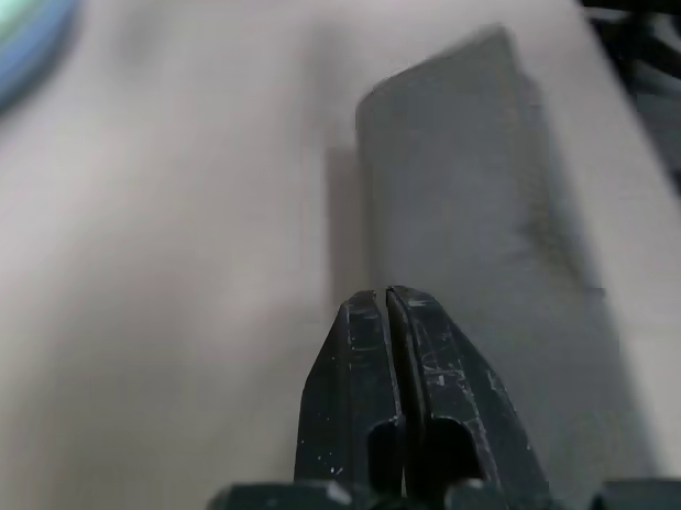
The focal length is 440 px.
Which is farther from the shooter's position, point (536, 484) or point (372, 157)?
point (372, 157)

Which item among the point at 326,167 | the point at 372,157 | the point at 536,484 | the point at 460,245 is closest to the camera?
the point at 536,484

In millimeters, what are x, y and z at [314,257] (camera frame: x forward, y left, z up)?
(154, 9, -1)

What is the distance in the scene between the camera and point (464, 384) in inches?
2.57

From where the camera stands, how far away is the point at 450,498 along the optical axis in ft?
0.172

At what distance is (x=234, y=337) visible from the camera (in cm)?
14.4

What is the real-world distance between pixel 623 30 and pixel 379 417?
1.046 metres

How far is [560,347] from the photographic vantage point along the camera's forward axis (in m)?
0.091

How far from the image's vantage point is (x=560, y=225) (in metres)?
0.100

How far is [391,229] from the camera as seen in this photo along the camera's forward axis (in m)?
0.121

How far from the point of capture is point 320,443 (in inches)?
2.30

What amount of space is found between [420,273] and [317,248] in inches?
2.04

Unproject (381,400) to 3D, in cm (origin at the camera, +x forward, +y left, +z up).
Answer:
(6.3, -0.6, -2.1)

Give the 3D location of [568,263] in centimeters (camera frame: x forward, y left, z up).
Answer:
(9.8, -5.1, -0.2)

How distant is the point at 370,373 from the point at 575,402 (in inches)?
1.85

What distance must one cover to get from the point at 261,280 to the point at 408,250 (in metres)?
0.059

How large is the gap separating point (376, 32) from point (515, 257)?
0.135 m

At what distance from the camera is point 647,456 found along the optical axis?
0.081 m

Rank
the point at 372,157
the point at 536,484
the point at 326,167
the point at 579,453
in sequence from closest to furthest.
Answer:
the point at 536,484, the point at 579,453, the point at 372,157, the point at 326,167

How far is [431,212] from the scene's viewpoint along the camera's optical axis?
0.377 ft

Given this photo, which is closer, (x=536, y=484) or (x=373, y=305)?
(x=536, y=484)

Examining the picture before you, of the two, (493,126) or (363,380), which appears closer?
(363,380)

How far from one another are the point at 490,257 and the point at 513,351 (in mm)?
22
